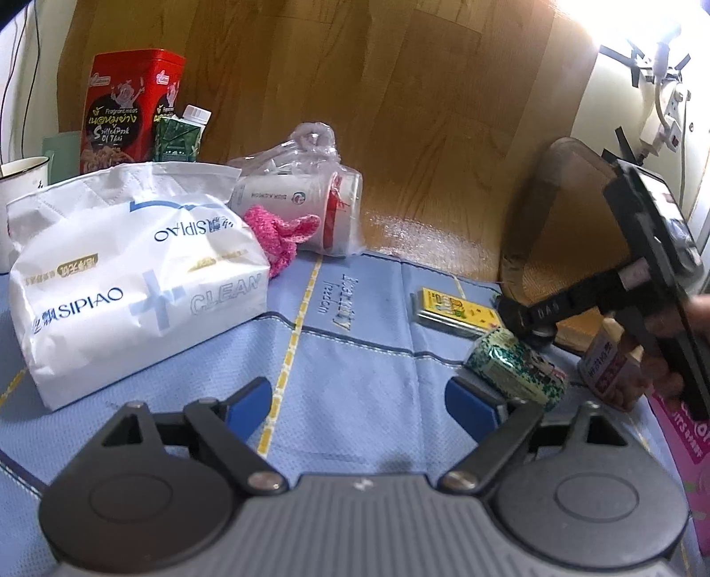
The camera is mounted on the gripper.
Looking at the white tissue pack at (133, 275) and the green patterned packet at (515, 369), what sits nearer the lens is the white tissue pack.
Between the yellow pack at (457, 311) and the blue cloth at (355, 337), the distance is 0.111 metres.
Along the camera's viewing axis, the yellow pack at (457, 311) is 0.294 metres out.
